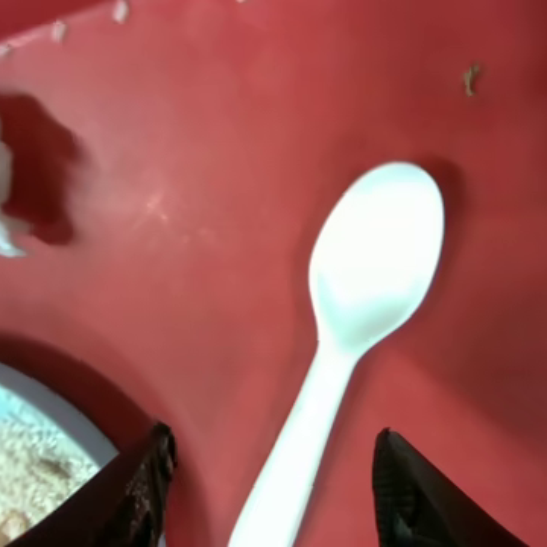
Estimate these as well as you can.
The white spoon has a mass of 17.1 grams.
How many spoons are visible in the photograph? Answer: One spoon.
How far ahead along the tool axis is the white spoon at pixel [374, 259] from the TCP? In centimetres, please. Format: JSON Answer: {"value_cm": 5.4}
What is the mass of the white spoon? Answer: The mass of the white spoon is 17.1 grams.
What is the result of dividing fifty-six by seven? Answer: Fifty-six divided by seven is eight.
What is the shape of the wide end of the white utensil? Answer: The wide end is oval.
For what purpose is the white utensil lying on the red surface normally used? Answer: It is normally used for eating or stirring food.
